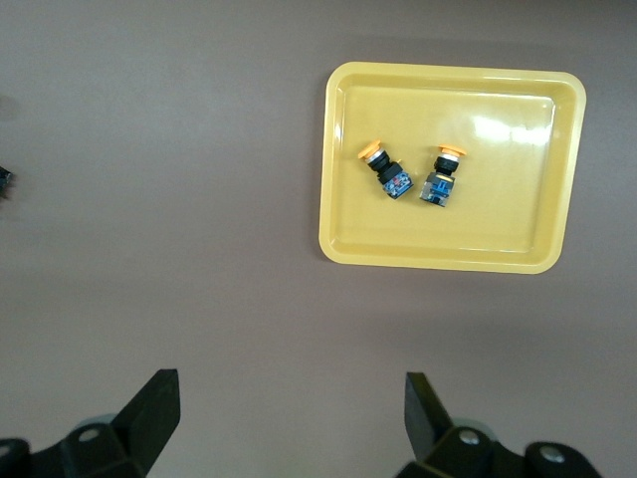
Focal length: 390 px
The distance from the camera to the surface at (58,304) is 588 mm.
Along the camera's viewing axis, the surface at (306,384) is 598 mm out.
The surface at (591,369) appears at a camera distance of 578 mm.
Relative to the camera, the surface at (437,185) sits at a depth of 508 mm.
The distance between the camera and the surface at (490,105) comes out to 519 mm.
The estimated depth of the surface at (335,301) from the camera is 573 mm.
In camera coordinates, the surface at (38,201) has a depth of 560 mm.
